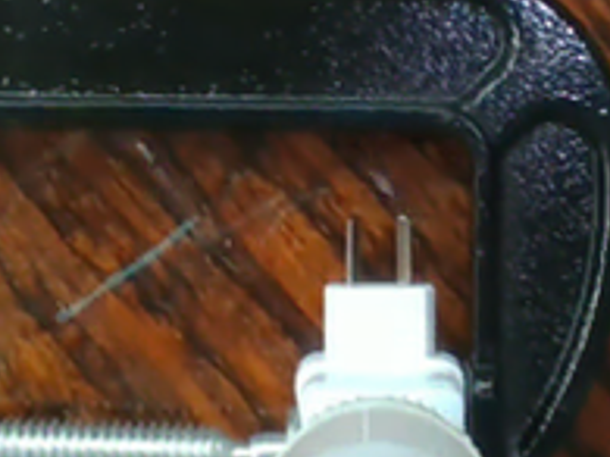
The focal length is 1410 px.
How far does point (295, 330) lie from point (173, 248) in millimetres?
38

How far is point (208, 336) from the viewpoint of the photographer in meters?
0.373

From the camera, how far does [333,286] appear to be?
0.358 meters

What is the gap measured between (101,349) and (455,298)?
9.3 centimetres

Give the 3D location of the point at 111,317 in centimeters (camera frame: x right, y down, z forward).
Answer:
(-5.0, 2.3, 37.3)

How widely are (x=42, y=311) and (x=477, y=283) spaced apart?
0.113 meters

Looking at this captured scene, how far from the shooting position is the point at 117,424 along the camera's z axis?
359mm

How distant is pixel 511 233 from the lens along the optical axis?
1.156 ft

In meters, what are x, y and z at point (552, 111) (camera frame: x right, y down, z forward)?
(0.062, -0.029, 0.349)

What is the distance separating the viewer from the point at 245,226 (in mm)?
371

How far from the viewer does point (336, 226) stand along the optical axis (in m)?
0.370

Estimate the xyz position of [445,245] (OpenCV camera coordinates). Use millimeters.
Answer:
(37, 5, 369)

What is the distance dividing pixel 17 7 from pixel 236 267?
86 millimetres

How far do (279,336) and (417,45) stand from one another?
8.4 cm

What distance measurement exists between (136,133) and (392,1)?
0.075 m

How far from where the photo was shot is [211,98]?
14.04 inches

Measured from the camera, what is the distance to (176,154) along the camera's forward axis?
0.370 metres

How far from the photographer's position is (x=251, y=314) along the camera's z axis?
0.372 m
